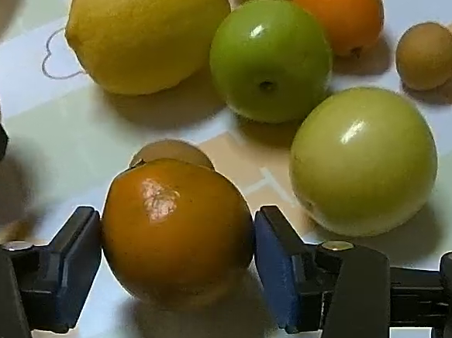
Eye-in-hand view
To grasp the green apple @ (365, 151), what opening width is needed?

Around 46 millimetres.

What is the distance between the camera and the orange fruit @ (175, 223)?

Around 130 millimetres.

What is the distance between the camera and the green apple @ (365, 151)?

Around 163 millimetres.

